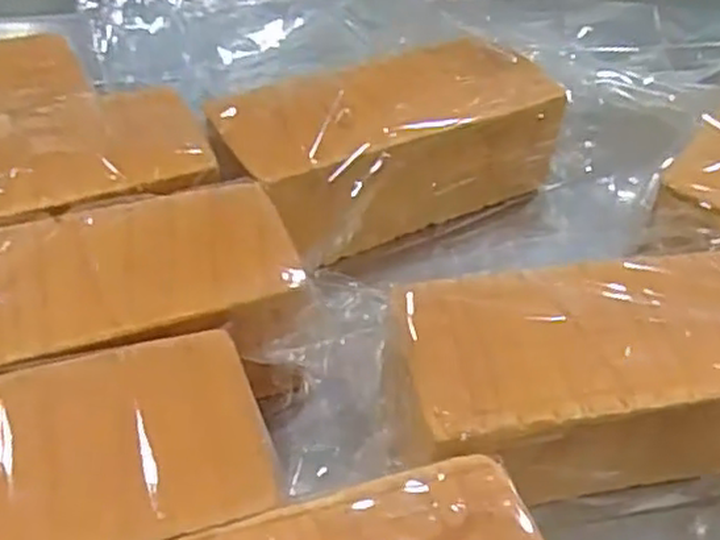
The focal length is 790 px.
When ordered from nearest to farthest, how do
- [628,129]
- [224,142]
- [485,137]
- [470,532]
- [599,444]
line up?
[470,532] < [599,444] < [224,142] < [485,137] < [628,129]

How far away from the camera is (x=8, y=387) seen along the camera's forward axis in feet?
1.665

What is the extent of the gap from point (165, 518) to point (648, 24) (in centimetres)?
94.6

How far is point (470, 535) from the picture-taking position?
45.6 centimetres

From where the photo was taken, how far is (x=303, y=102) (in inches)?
29.27

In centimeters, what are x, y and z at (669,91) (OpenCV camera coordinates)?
(36.9, -21.3, 92.7)

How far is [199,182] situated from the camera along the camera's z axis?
68.6cm

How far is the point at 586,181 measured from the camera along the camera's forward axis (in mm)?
901

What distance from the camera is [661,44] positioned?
105.1 centimetres

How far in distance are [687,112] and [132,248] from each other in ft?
2.155

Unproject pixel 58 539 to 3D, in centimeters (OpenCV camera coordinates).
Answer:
(-16.6, 14.9, 44.5)

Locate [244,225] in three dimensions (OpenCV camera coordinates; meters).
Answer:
(-0.093, -0.035, 0.639)

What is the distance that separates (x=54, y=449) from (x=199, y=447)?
0.084 meters

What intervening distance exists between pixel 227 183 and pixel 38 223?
147 mm

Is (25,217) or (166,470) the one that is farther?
(25,217)

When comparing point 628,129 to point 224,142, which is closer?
point 224,142

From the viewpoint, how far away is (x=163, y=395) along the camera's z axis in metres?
0.506

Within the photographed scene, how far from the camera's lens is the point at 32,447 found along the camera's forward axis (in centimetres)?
48.0

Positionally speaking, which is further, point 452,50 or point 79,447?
point 452,50

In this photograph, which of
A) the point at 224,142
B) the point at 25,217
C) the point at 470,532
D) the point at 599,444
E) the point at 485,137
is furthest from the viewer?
the point at 485,137

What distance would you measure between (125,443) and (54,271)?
167 mm

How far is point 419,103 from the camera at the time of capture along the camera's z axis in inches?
30.81

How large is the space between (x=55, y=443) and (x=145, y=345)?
82 millimetres
